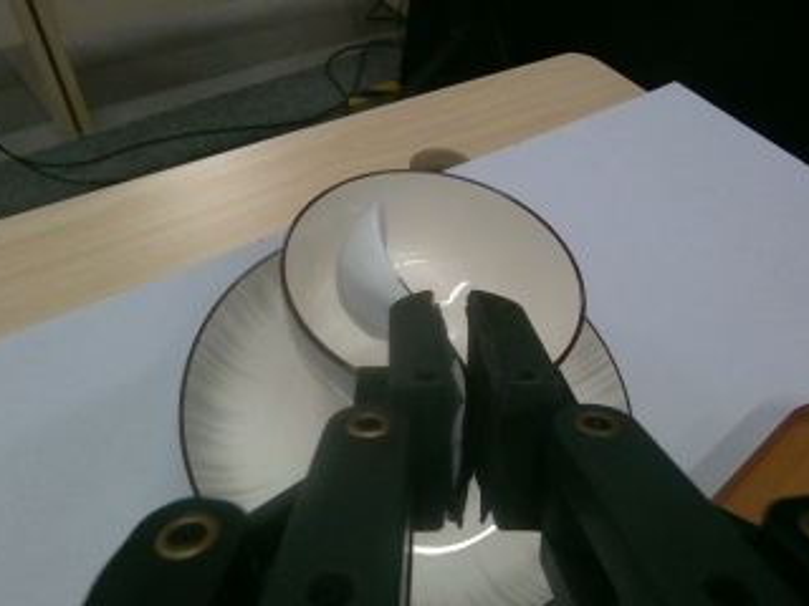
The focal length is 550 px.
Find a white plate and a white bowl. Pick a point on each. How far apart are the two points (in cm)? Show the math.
White plate: at (259, 407), depth ≈ 22.6 cm
White bowl: at (468, 241), depth ≈ 24.1 cm
Gap in the image plane ≈ 11.3 cm
Depth gap = 24.1 - 22.6 = 1.5 cm
Straight-line distance = √(gap in the image plane² + depth gap²) = √(11.3² + 1.5²) = 11.4 cm
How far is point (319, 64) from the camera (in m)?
1.705
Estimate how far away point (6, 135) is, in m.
1.307
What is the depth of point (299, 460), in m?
0.217
